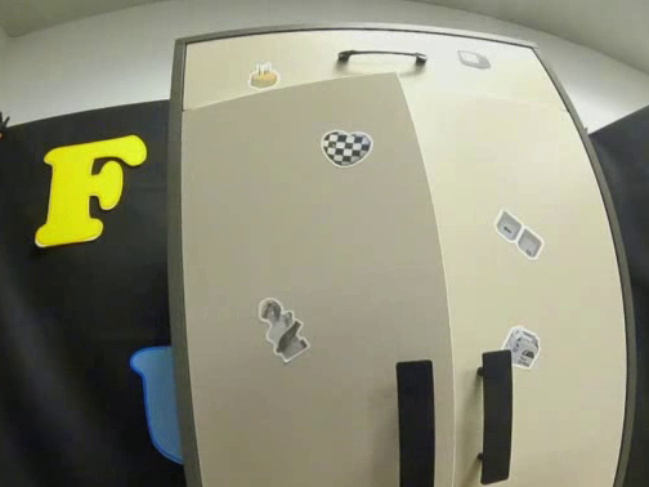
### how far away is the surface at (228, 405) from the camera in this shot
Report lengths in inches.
14.1 inches

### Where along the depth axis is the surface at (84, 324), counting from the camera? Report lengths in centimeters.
81.4 centimeters

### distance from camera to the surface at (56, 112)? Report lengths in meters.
1.051 meters

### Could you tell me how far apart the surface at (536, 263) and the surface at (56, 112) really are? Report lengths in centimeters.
133.4 centimeters

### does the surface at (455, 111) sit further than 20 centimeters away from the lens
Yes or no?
yes

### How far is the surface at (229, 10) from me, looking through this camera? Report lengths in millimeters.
1408 millimeters

